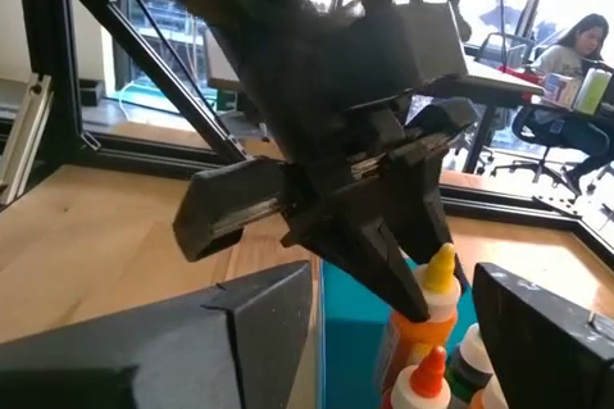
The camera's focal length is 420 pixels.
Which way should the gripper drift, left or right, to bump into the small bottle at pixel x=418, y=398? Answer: right
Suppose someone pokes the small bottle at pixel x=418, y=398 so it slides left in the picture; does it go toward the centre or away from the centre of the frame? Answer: toward the centre
